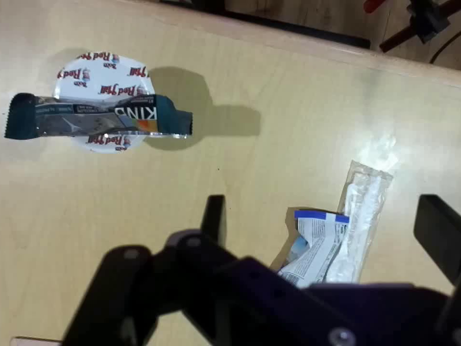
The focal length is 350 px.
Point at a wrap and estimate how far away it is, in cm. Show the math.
Pixel: (96, 117)
Edge pixels: (7, 116), (191, 116)
Size in pixels = 191 - 7 = 184 px
True size ≈ 16.2 cm
Depth = focal length * true size / size in pixels = 350 * 16.2 / 184 = 30.8 cm
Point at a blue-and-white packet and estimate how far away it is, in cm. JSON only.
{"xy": [314, 245], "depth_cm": 44.2}
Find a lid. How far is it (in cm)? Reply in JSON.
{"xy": [101, 79], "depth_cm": 33.6}
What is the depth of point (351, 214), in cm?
45.4
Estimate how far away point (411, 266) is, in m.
0.477
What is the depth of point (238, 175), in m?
0.444
